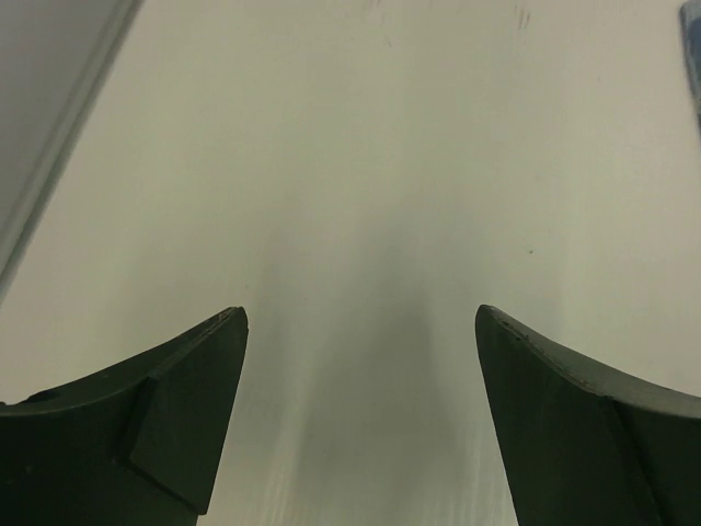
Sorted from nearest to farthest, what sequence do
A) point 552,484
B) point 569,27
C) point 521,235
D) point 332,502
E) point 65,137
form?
point 552,484 < point 332,502 < point 521,235 < point 569,27 < point 65,137

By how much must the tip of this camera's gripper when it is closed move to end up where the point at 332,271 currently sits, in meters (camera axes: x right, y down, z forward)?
(-0.012, -0.016, 0.060)

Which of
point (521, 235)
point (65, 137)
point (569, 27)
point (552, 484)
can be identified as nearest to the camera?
point (552, 484)

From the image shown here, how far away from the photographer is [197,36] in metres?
0.28

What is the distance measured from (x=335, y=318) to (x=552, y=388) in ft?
0.40

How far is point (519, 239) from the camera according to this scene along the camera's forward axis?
0.20 meters

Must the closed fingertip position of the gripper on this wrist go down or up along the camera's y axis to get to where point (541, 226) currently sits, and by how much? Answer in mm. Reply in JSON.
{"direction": "up", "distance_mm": 37}

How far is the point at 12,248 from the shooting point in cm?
24.0

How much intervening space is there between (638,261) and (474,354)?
8.5 cm

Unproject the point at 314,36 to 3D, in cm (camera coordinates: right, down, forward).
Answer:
(-2.6, -14.1, 26.4)

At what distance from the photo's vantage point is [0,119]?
0.28m

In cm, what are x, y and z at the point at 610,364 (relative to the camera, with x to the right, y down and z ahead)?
(10.7, 4.2, 17.8)

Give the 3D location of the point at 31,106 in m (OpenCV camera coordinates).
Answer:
(-0.214, -0.103, 0.278)

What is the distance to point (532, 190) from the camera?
0.21m

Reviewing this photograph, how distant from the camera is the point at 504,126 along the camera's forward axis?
224mm

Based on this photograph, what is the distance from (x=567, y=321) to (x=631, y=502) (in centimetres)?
13.0

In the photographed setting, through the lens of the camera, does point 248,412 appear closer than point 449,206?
Yes

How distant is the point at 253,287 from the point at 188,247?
1.75 inches

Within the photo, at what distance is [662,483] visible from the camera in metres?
0.06

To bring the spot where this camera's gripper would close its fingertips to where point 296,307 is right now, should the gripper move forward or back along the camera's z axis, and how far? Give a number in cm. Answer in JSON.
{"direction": "forward", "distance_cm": 5.6}

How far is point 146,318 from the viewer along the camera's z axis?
214mm

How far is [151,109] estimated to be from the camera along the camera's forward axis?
0.26 m

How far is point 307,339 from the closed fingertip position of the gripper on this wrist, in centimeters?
5.8

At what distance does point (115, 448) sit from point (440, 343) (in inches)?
5.59

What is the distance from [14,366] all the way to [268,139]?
0.18 m

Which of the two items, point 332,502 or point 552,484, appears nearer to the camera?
point 552,484

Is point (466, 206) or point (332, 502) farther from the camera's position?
point (466, 206)
